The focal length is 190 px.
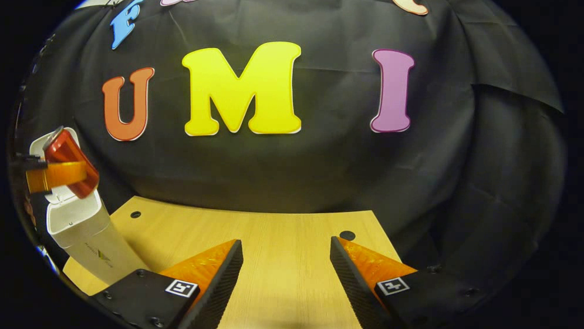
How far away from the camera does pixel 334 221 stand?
0.660 metres

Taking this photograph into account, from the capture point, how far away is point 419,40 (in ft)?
1.283

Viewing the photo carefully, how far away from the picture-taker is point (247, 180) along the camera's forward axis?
62.2 cm

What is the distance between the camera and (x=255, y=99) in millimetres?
499

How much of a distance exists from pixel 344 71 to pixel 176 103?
53.2cm

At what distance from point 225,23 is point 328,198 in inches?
30.75

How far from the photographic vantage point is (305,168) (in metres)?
0.598

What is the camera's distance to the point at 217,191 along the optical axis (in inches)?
25.37

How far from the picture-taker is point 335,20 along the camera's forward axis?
1.344 feet

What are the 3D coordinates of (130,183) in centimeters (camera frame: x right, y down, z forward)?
(-75.3, 10.9, 63.0)

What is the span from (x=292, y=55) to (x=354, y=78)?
19.4 centimetres

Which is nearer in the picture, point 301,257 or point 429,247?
point 301,257

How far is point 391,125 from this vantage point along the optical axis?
524 millimetres

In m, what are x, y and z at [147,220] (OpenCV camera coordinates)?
(-0.593, 0.265, 0.571)

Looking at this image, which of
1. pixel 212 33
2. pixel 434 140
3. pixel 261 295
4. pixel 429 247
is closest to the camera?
pixel 261 295

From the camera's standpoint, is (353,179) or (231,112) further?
(353,179)

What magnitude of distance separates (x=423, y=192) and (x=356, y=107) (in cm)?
50.6

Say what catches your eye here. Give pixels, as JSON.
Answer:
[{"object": "bin", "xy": [81, 228]}, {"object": "can", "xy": [69, 155]}, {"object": "upright lid", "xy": [41, 144]}]
